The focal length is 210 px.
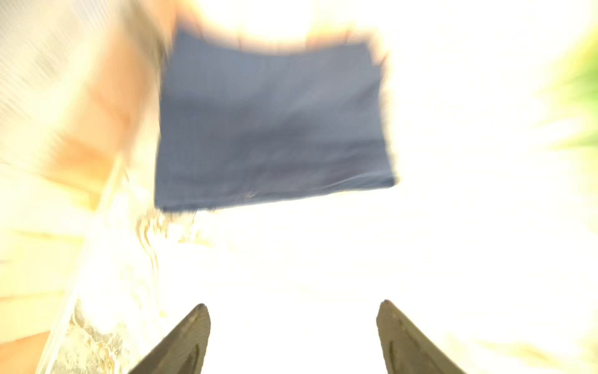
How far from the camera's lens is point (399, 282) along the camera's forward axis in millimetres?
255

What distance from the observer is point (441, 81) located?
34.0 cm

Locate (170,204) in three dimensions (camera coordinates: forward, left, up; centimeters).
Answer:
(26.4, 15.4, -1.4)

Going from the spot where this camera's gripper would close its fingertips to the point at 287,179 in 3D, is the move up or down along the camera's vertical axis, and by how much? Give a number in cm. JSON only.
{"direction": "up", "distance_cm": 6.9}

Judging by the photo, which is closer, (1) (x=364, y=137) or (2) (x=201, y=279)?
(2) (x=201, y=279)

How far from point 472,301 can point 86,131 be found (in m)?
0.569

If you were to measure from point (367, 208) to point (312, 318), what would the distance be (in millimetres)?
147

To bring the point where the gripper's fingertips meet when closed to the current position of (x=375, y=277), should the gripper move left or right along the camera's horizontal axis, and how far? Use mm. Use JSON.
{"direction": "right", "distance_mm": 103}

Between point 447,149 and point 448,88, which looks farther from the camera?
point 448,88

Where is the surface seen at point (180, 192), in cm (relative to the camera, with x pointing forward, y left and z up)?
(27.1, 14.5, 0.1)

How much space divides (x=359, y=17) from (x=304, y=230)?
30.9cm

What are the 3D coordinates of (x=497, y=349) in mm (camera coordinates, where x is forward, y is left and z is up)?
(232, -228, -162)

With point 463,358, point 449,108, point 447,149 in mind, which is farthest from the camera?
point 449,108

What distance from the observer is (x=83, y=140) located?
1.033 ft

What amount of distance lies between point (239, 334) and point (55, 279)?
0.283 metres

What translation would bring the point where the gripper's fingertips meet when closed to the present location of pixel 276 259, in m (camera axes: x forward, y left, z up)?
(0.175, 0.020, -0.029)

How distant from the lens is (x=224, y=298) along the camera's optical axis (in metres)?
0.259

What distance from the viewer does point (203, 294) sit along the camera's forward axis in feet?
0.857

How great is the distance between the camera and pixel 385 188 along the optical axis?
0.952 feet

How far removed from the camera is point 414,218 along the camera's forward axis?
0.277 metres

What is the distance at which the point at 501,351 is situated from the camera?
231mm

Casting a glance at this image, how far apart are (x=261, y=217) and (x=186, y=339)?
8.45 inches

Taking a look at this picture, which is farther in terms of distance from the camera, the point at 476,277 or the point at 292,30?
the point at 292,30

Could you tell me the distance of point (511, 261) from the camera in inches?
10.13

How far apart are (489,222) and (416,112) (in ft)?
0.567

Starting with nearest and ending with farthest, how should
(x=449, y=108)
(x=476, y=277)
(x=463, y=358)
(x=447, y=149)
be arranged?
(x=463, y=358) < (x=476, y=277) < (x=447, y=149) < (x=449, y=108)

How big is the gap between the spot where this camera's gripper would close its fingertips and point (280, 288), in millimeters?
176
